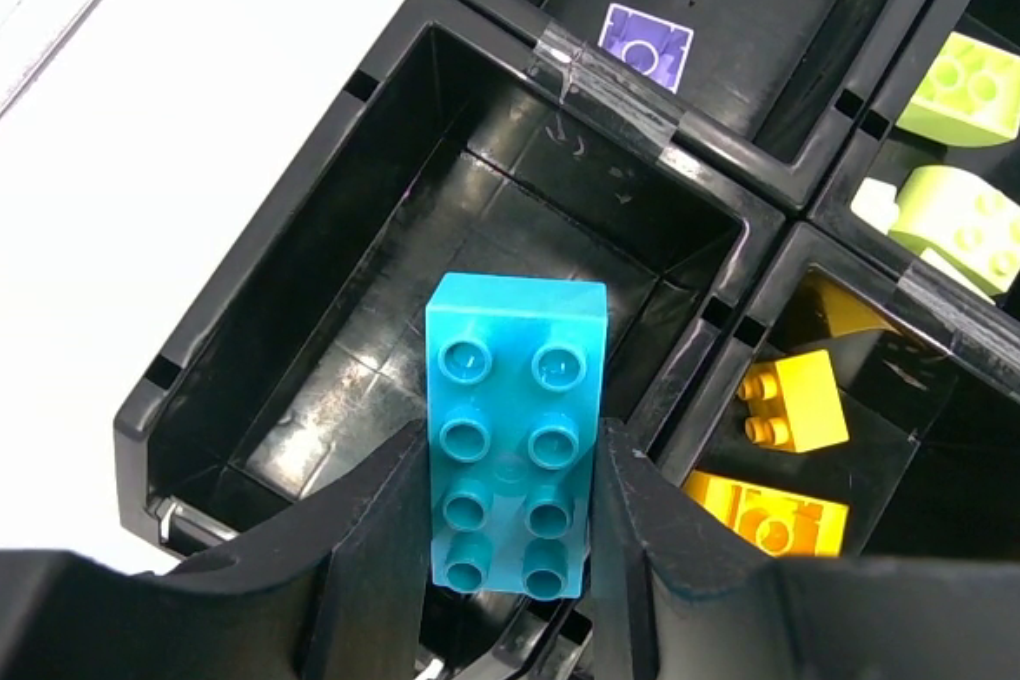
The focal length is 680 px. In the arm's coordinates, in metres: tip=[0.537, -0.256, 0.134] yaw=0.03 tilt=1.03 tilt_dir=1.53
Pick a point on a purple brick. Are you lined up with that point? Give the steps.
Purple brick: pixel (654, 44)
Where the gripper would land if lowered straight down: (505, 435)
Offset right in the image: about 0.055 m
Offset up in the image: about 0.139 m
Image right, in the arm's axes = (cos(yaw), sin(yaw)) = (cos(0.03), sin(0.03)) = (1.000, 0.030)
Image up, in the arm's axes = (-sin(yaw), cos(yaw)) = (-0.030, 1.000)
Move = offset right * image right + offset up * image up = 0.055 * (1.000, 0.030) + 0.139 * (-0.030, 1.000) = (0.051, 0.141) m
Goal = tip + move = (0.537, -0.256) + (0.051, 0.141) = (0.588, -0.115) m
Distance to move = sqrt(0.051^2 + 0.141^2) = 0.150 m
Lined up (within 0.02 m)? 0.150 >= 0.02, so no
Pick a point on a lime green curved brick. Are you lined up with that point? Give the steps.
Lime green curved brick: pixel (972, 96)
Where the gripper would land if lowered straight down: (505, 435)
Offset right in the image: about 0.177 m
Offset up in the image: about 0.128 m
Image right, in the arm's axes = (cos(yaw), sin(yaw)) = (cos(0.03), sin(0.03)) = (1.000, 0.030)
Image up, in the arm's axes = (-sin(yaw), cos(yaw)) = (-0.030, 1.000)
Move = offset right * image right + offset up * image up = 0.177 * (1.000, 0.030) + 0.128 * (-0.030, 1.000) = (0.173, 0.133) m
Goal = tip + move = (0.537, -0.256) + (0.173, 0.133) = (0.710, -0.123) m
Distance to move = sqrt(0.173^2 + 0.133^2) = 0.218 m
Lined up (within 0.02 m)? 0.218 >= 0.02, so no
